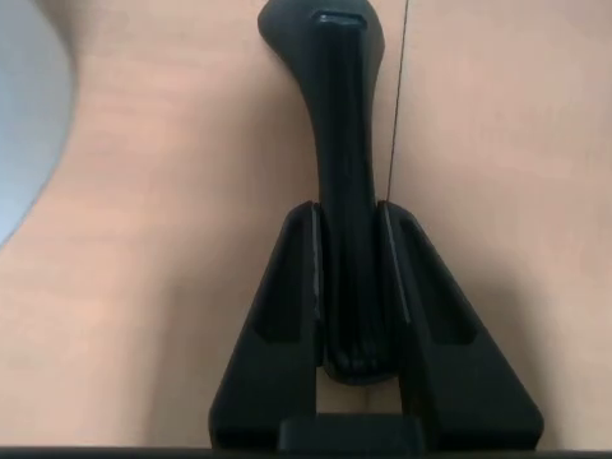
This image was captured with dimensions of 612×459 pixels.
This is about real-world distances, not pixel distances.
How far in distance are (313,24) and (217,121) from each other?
51 millimetres

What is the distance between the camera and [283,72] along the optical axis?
17.4cm

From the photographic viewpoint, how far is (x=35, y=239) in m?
0.149

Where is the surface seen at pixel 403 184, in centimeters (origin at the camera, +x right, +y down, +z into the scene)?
(3.6, -1.7, 15.3)

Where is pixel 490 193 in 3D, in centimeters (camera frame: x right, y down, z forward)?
(6.7, -1.3, 15.0)

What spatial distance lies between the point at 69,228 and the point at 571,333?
172mm

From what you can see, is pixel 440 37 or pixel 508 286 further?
pixel 440 37

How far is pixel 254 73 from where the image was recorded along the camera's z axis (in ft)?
0.572

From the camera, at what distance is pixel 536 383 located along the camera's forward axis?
12.1cm

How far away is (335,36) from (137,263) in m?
0.105

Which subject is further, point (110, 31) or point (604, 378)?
point (110, 31)

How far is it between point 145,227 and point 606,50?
0.677 feet

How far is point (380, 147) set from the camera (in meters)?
0.161

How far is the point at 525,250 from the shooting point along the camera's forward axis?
139mm

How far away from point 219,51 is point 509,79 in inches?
4.89

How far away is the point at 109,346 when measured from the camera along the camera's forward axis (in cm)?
13.3

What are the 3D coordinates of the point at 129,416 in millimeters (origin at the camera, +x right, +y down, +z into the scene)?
(-52, 55, 124)

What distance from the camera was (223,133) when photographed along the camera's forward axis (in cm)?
16.4

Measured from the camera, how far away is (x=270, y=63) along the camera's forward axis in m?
0.176

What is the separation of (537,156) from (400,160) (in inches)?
2.05
